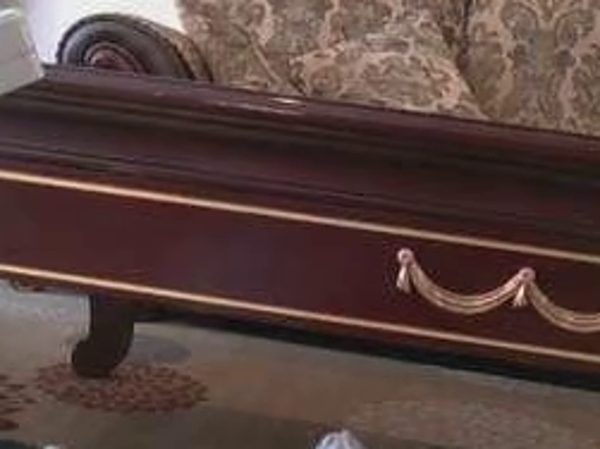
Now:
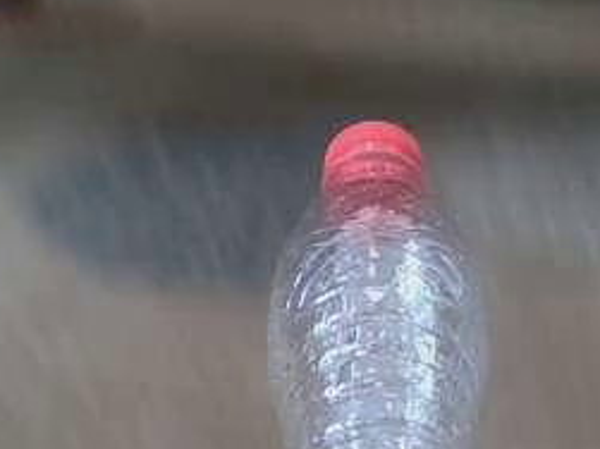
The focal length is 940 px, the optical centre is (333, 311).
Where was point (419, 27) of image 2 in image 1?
[445, 409]
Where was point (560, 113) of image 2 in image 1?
out of view
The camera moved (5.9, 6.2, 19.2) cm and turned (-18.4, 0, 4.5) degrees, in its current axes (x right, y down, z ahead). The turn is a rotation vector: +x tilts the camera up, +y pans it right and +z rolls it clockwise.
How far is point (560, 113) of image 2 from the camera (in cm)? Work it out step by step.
In image 1: out of view, so can't triangulate
Depth ~ 111.1 cm
